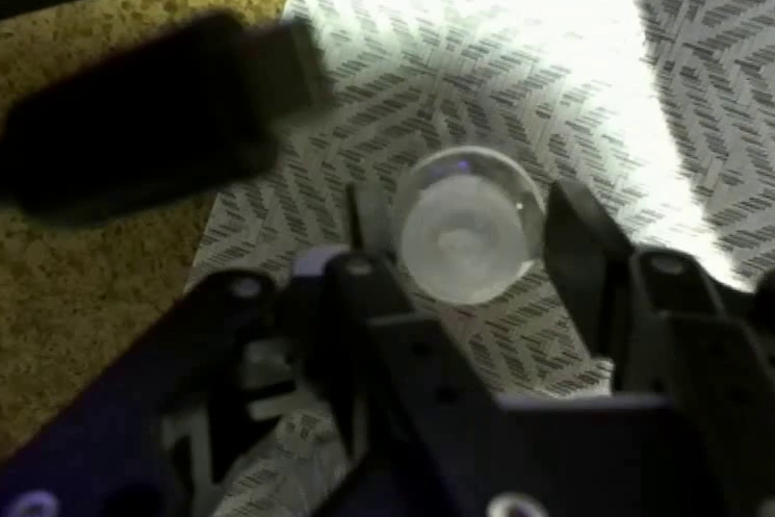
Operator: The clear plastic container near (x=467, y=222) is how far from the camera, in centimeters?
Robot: 16.2
